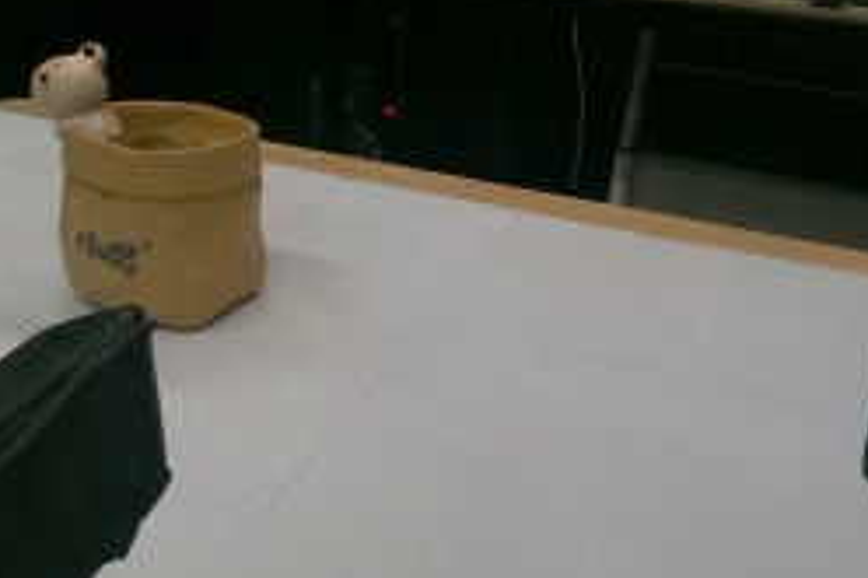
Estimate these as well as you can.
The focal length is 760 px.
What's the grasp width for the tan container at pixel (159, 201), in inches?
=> 3.1
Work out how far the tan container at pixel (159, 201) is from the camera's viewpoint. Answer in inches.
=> 11.3
